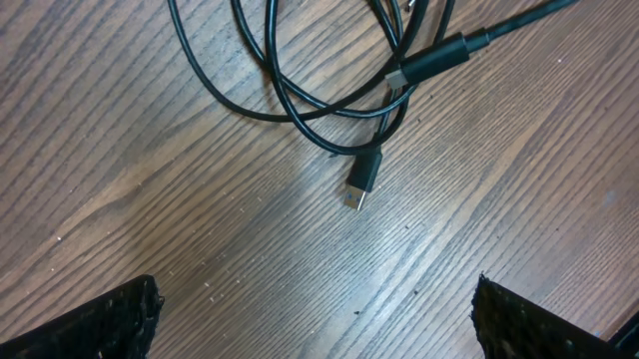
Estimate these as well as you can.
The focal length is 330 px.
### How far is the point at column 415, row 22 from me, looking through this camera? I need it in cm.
20 cm

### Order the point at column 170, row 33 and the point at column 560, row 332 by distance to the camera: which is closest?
The point at column 560, row 332

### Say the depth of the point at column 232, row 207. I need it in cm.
20 cm

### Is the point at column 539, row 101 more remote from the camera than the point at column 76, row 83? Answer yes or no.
Yes

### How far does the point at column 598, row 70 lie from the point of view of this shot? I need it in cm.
24 cm

